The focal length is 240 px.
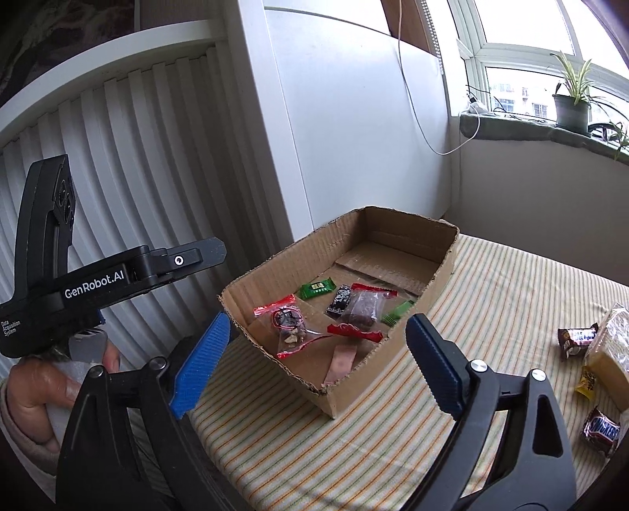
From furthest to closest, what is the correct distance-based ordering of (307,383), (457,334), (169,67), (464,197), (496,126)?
(464,197), (496,126), (169,67), (457,334), (307,383)

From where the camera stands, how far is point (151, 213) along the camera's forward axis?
295 millimetres

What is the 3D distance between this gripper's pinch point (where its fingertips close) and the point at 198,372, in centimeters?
7.2

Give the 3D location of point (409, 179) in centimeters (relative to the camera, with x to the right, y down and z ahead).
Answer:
(20.8, -15.3, 49.5)

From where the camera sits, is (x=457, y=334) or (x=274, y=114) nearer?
(x=457, y=334)

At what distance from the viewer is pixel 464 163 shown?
2.079 ft

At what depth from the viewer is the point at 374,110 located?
360 millimetres

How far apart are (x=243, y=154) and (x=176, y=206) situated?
13.0cm

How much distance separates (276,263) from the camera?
29.0cm

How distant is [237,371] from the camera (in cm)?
22.4

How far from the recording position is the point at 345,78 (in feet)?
0.979

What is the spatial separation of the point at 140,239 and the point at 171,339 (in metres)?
0.185

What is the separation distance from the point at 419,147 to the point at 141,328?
0.674 metres

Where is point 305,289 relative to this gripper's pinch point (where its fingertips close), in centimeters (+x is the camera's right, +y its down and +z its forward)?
(-1.4, 1.6, 17.9)

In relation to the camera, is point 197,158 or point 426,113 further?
point 426,113

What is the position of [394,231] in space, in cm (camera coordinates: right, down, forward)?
(11.7, -2.5, 34.7)

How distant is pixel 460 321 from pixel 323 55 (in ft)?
1.244

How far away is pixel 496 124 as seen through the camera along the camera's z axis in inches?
19.17

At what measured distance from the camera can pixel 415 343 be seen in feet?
0.306

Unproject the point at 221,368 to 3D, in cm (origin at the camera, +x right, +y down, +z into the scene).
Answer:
(-10.3, 13.2, 22.9)

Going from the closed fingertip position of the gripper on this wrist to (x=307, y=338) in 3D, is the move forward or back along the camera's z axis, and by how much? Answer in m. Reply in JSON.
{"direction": "forward", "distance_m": 0.090}

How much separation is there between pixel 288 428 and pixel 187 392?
14.3cm

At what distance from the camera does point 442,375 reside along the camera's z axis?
0.227ft

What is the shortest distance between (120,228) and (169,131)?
158mm

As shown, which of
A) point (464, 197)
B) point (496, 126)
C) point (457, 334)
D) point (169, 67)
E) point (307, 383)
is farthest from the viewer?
point (464, 197)

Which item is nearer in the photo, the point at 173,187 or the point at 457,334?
the point at 457,334

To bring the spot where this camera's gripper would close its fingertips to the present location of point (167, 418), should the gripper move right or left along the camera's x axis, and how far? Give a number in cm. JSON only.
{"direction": "left", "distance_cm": 4.2}
